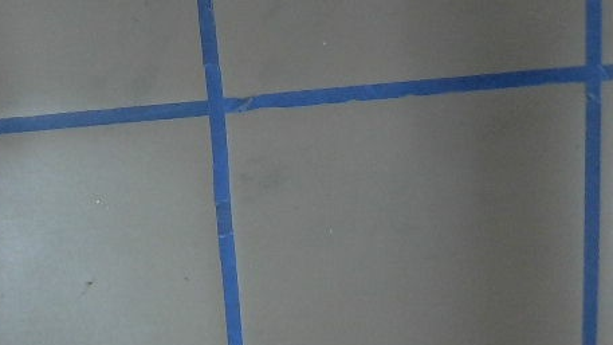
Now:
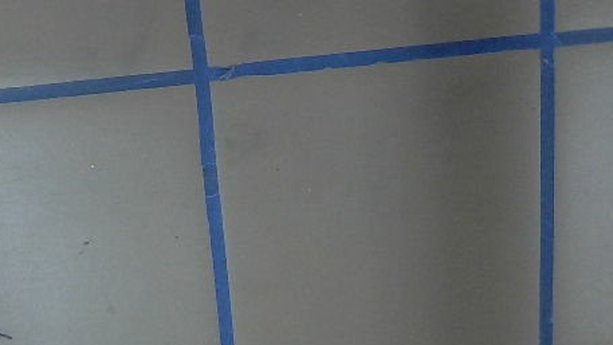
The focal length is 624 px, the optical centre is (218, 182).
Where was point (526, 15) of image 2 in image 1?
[570, 46]
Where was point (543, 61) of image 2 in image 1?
[588, 95]
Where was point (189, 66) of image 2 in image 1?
[204, 97]
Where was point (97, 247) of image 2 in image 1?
[101, 288]
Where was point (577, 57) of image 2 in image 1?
out of view
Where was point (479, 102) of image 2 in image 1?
[517, 139]
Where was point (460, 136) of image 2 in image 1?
[496, 175]
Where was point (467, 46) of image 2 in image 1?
[505, 79]
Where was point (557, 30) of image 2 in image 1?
[604, 62]
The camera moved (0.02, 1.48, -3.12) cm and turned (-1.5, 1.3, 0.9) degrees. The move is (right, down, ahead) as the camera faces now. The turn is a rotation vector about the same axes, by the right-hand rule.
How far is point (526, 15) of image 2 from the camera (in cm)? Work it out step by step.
In image 1: (570, 46)
Lens distortion: small
Without the rotation = (570, 46) rotated by (1.5, -1.3, -0.9) degrees = (551, 25)
Shift in x = 551 - 526 = 25 px
Pixels from centre = 551 - 218 = 333 px
Depth = (focal length * move right - pixels from centre * move ahead) / shift = (624 * 0.02 - 333 * (-3.12)) / 25 = (12.48 - (-1038.96)) / 25 = 1051.44 / 25 = 42.1 cm
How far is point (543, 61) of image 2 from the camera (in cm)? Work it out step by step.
In image 1: (588, 95)
Lens distortion: small
Without the rotation = (588, 95) rotated by (1.5, -1.3, -0.9) degrees = (569, 74)
Shift in x = 569 - 543 = 26 px
Pixels from centre = 569 - 218 = 351 px
Depth = (focal length * move right - pixels from centre * move ahead) / shift = (624 * 0.02 - 351 * (-3.12)) / 26 = (12.48 - (-1095.12)) / 26 = 1107.6 / 26 = 42.6 cm
